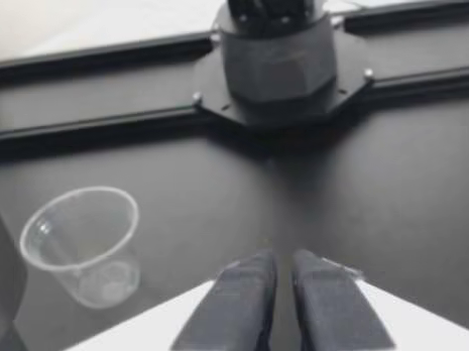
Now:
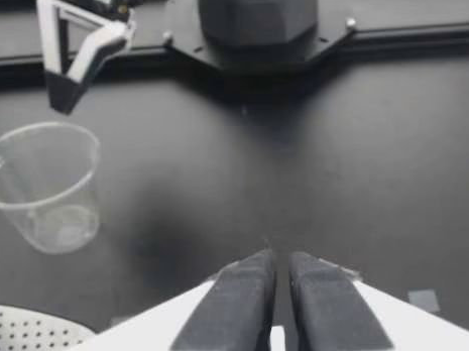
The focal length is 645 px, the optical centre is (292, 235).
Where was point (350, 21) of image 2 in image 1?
[368, 72]
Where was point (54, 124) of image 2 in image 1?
[95, 189]
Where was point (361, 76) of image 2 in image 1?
[382, 122]
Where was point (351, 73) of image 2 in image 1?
[372, 120]
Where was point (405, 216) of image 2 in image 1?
[428, 257]
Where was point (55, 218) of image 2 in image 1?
[99, 276]
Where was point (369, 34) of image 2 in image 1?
[387, 83]
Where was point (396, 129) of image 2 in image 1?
[416, 172]
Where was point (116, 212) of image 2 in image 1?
[155, 267]
